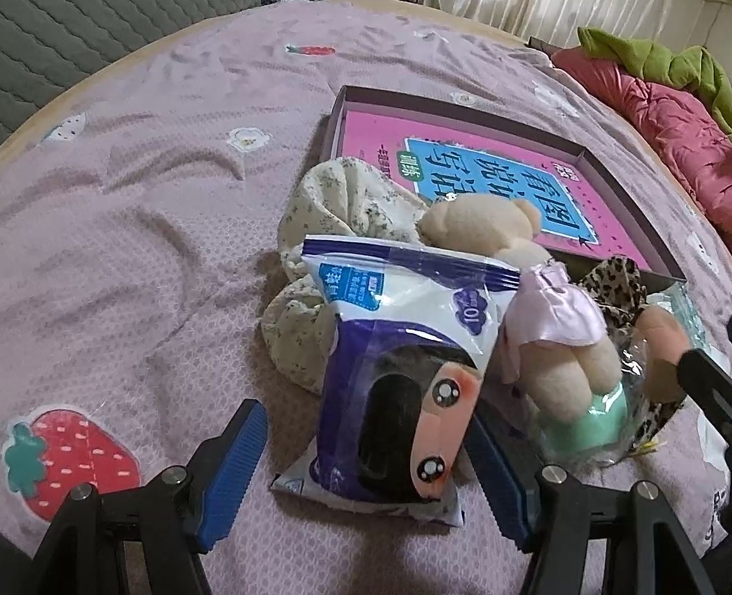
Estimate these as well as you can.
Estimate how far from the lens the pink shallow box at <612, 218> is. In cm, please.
approx. 29.0 cm

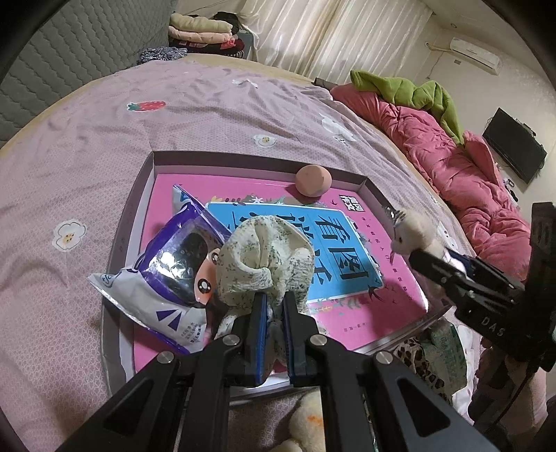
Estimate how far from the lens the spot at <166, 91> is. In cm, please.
approx. 33.5 cm

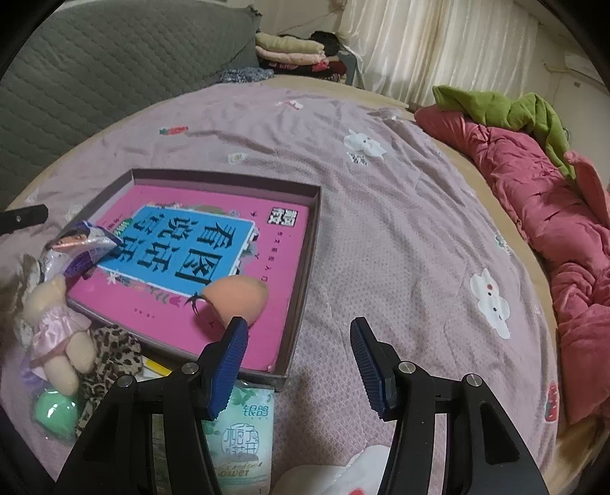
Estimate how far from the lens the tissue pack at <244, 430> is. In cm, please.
approx. 10.1 cm

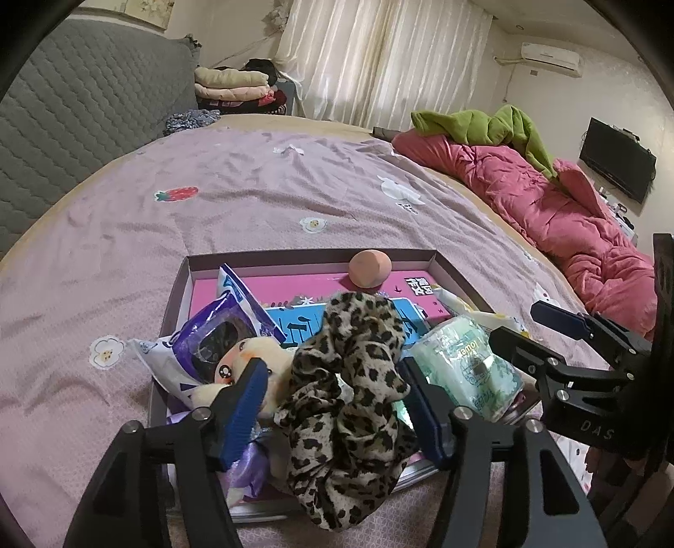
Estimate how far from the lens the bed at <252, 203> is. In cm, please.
approx. 36.2 cm

